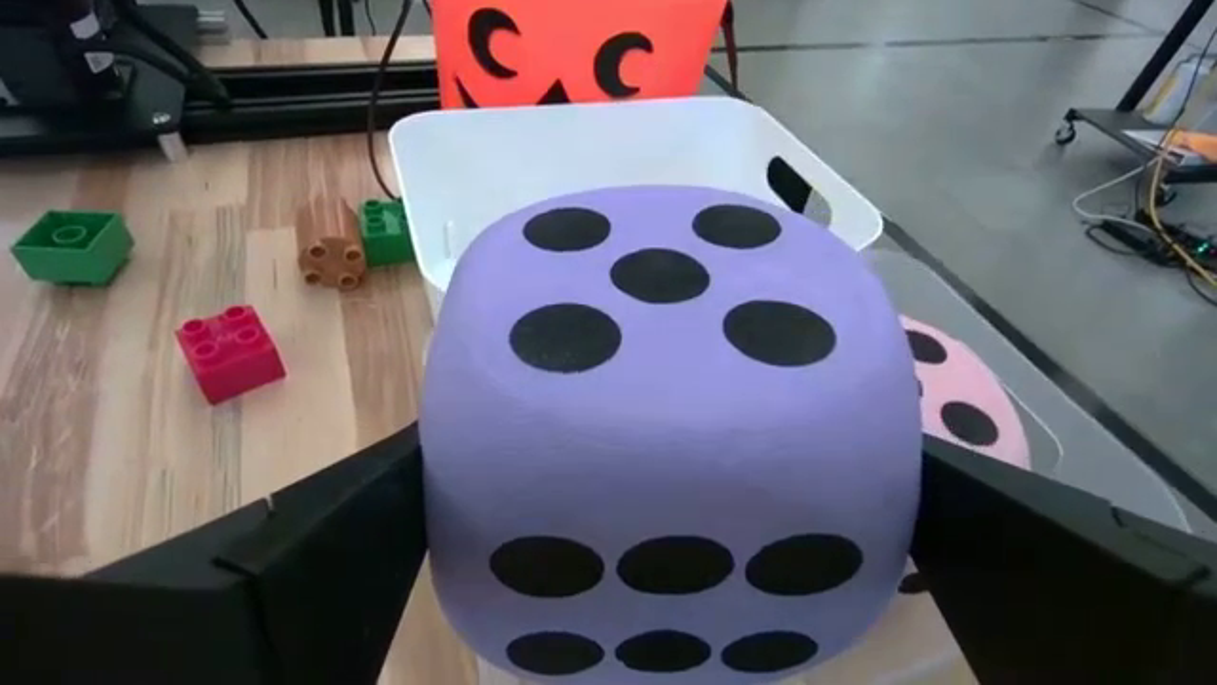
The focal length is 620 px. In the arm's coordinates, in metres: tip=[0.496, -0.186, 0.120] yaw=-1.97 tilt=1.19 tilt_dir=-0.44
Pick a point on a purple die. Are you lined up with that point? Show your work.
Purple die: pixel (670, 425)
Going straight down, the gripper lands at: (669, 450)
Gap right in the image ≈ -0.005 m
Gap up in the image ≈ -0.015 m (measured in the arm's xy plane; from this camera angle, the point appears above the landing spot)
Image right, in the arm's axes = (cos(yaw), sin(yaw)) = (cos(-1.97), sin(-1.97)) = (-0.389, -0.921)
Image up, in the arm's axes = (-sin(yaw), cos(yaw)) = (0.921, -0.389)
Move = gap right * image right + gap up * image up = -0.005 * (-0.389, -0.921) + (-0.015) * (0.921, -0.389) = (-0.012, 0.010) m
Target = tip + move = (0.496, -0.186) + (-0.012, 0.010) = (0.484, -0.176) m
Length of the move = sqrt((-0.012)^2 + 0.010^2) = 0.016 m
Lined up (within 0.02 m)? 0.016 < 0.02, so yes
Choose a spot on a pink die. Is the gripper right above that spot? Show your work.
Pink die: pixel (970, 417)
Going straight down, the gripper lands at: (669, 450)
Gap right in the image ≈ 0.102 m
Gap up in the image ≈ 0.053 m
Image right, in the arm's axes = (cos(yaw), sin(yaw)) = (cos(-1.97), sin(-1.97)) = (-0.389, -0.921)
Image up, in the arm's axes = (-sin(yaw), cos(yaw)) = (0.921, -0.389)
Move = gap right * image right + gap up * image up = 0.102 * (-0.389, -0.921) + 0.053 * (0.921, -0.389) = (0.009, -0.115) m
Target = tip + move = (0.496, -0.186) + (0.009, -0.115) = (0.505, -0.301) m
Length of the move = sqrt(0.009^2 + (-0.115)^2) = 0.115 m
Lined up (within 0.02 m)? 0.115 >= 0.02, so no
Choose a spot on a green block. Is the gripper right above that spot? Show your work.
Green block: pixel (383, 215)
Going straight down, the gripper lands at: (669, 450)
Gap right in the image ≈ -0.125 m
Gap up in the image ≈ 0.229 m
Image right, in the arm's axes = (cos(yaw), sin(yaw)) = (cos(-1.97), sin(-1.97)) = (-0.389, -0.921)
Image up, in the arm's axes = (-sin(yaw), cos(yaw)) = (0.921, -0.389)
Move = gap right * image right + gap up * image up = -0.125 * (-0.389, -0.921) + 0.229 * (0.921, -0.389) = (0.260, 0.026) m
Target = tip + move = (0.496, -0.186) + (0.260, 0.026) = (0.756, -0.160) m
Length of the move = sqrt(0.260^2 + 0.026^2) = 0.261 m
Lined up (within 0.02 m)? 0.261 >= 0.02, so no
